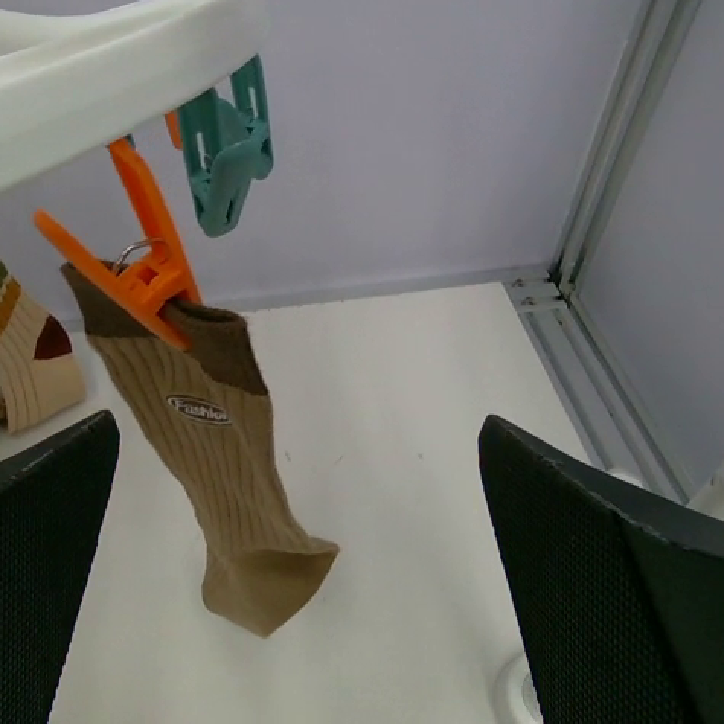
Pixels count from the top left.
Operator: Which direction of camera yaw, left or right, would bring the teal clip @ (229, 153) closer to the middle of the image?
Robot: Left
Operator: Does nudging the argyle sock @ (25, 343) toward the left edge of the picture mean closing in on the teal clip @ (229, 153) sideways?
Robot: No
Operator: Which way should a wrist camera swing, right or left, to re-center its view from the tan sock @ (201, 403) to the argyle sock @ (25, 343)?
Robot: Left
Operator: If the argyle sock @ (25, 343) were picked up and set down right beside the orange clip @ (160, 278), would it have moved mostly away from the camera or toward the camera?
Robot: Toward the camera
